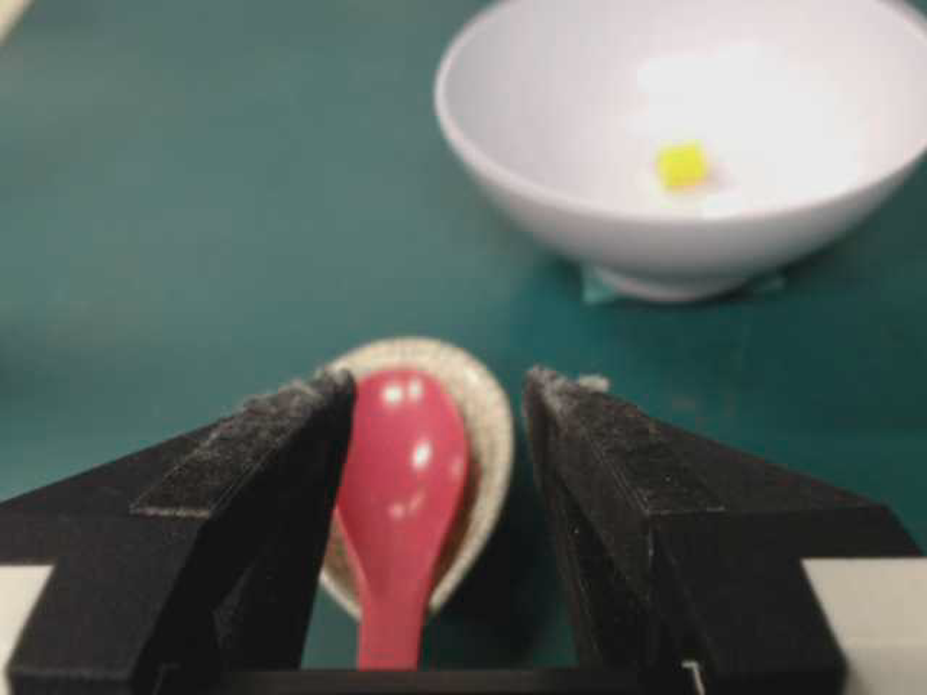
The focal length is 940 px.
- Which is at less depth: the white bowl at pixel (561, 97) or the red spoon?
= red spoon
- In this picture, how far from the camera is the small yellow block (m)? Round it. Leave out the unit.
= 0.33
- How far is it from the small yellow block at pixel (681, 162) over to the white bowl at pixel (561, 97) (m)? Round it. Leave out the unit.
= 0.06
